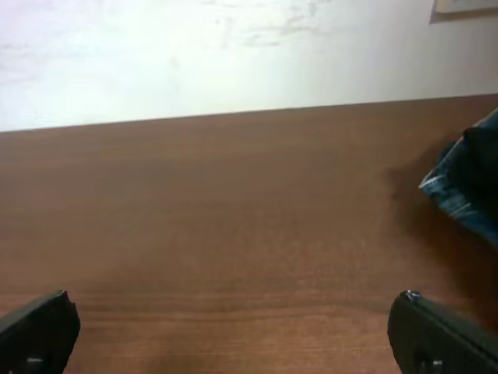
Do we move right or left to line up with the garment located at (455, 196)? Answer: Right, I think.
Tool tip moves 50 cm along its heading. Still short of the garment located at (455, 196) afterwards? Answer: No.
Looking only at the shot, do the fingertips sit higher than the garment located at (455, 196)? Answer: No.
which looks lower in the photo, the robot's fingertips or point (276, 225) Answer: In the photo, the robot's fingertips appear lower than point (276, 225).
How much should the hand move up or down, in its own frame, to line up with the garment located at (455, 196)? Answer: You'd move 7.3 cm down.
